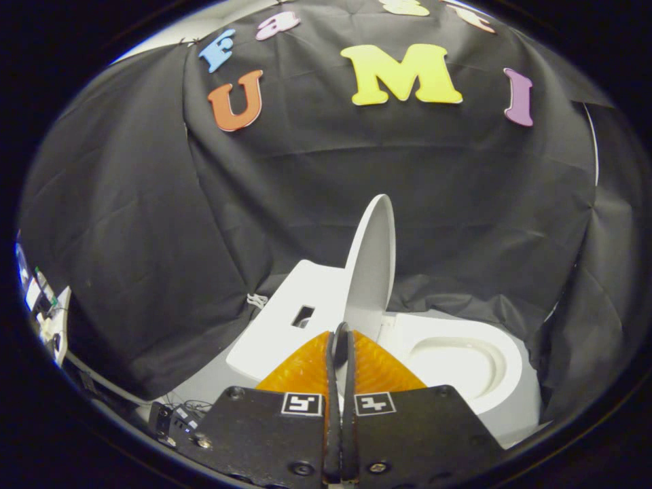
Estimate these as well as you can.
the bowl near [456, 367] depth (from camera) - 377 mm.
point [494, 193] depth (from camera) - 652 mm.
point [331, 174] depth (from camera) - 879 mm.
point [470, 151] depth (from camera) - 597 mm.
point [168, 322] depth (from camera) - 913 mm.
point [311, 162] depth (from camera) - 871 mm.
